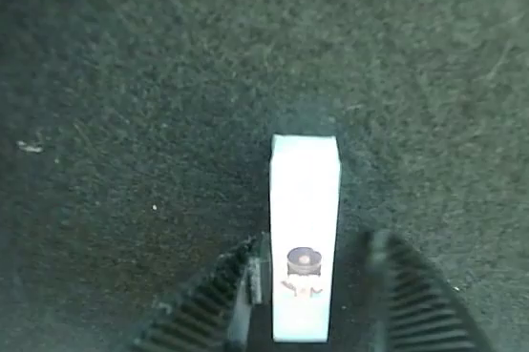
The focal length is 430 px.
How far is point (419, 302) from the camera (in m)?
0.098
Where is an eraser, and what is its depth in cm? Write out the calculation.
Pixel: (305, 238)
Opposite edges: (270, 238), (335, 238)
Span in the image = 335 - 270 = 65 px
Real span ~ 1.7 cm
Distance = focal length * real span / span in the image = 430 * 1.7 / 65 = 11.2 cm
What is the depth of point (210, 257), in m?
0.140
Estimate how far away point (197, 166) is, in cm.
12.3
